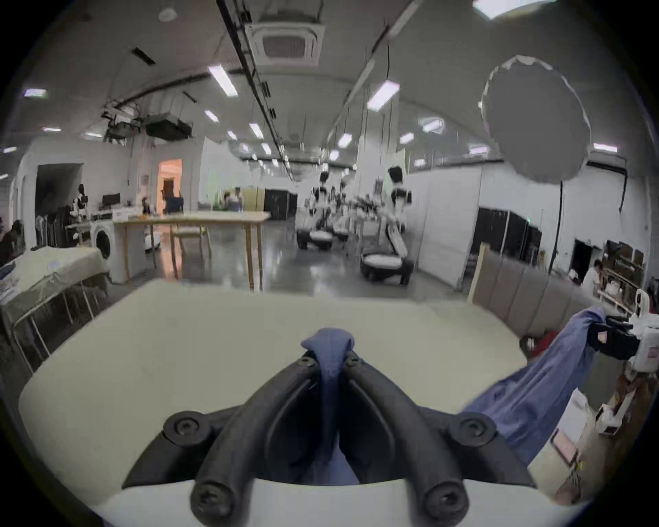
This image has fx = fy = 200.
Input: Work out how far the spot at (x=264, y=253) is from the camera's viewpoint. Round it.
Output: 334cm
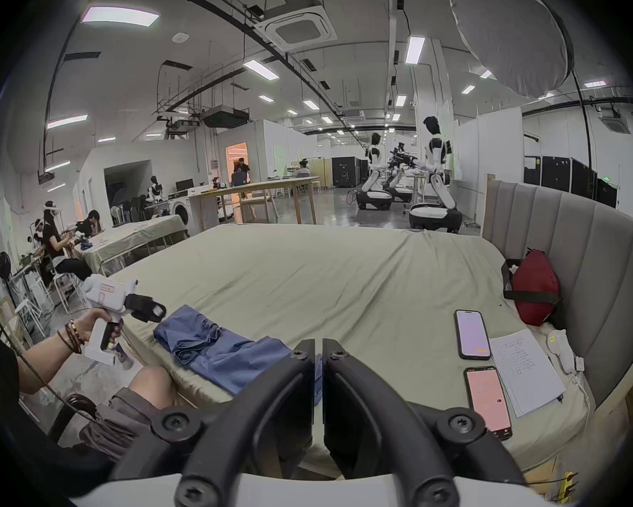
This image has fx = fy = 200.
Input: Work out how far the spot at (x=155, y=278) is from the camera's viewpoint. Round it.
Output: 73cm
